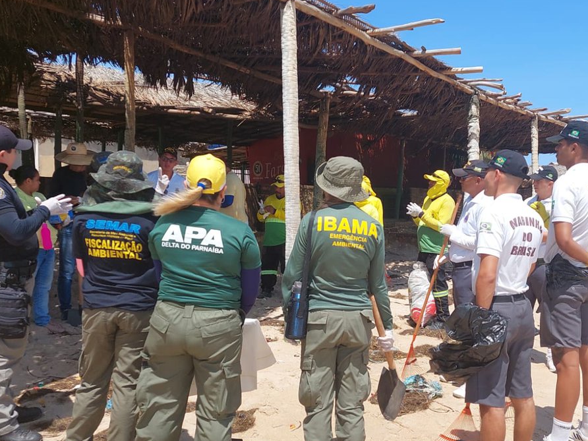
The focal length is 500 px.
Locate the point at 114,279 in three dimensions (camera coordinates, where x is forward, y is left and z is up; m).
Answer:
(2.78, 0.98, -0.33)

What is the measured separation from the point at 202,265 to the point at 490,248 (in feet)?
4.87

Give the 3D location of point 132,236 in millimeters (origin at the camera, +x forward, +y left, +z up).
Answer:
(2741, 867, -93)

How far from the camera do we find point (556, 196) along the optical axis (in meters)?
3.08

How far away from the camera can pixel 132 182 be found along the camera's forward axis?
2875 millimetres

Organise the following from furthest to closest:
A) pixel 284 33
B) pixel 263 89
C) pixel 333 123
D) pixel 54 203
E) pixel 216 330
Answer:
pixel 333 123 > pixel 263 89 > pixel 284 33 > pixel 54 203 > pixel 216 330

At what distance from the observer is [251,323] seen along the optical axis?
9.39 feet

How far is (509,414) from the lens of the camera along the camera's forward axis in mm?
3744

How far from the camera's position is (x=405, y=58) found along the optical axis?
7.45 metres

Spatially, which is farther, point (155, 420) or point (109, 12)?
point (109, 12)

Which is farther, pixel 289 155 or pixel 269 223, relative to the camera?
pixel 269 223

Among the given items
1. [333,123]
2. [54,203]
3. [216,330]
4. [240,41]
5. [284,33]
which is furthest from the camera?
[333,123]

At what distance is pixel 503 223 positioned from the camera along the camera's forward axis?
2.59 metres

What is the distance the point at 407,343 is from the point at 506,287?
2.92m

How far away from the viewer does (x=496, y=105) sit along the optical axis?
10.5m

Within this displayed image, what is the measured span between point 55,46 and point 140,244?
215 inches

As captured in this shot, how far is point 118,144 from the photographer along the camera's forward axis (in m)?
13.6

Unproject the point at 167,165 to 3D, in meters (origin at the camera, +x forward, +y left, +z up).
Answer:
(5.33, 1.30, 0.56)

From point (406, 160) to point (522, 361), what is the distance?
13.6 metres

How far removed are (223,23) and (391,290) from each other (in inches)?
184

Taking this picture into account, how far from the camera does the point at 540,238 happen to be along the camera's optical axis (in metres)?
2.74

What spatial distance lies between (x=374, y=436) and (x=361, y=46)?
5.45 meters

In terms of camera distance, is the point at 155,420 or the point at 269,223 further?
the point at 269,223
